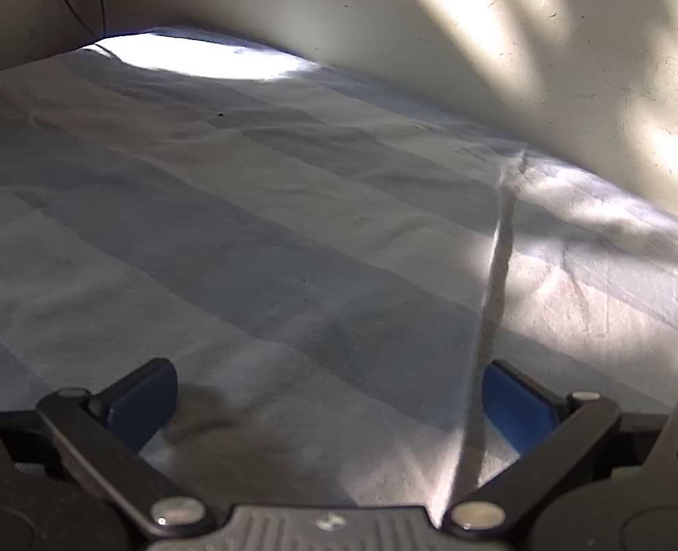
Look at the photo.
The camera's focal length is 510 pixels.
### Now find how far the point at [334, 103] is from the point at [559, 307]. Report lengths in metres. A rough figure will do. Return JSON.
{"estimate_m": 0.22}

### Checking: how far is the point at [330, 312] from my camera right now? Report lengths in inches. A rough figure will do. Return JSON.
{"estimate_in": 7}

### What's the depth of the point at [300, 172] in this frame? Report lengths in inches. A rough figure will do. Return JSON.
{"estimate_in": 10}

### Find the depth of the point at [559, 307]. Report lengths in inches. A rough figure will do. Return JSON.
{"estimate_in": 9}

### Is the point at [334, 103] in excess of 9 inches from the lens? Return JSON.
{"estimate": true}

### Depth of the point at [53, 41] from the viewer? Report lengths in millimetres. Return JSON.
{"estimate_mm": 475}

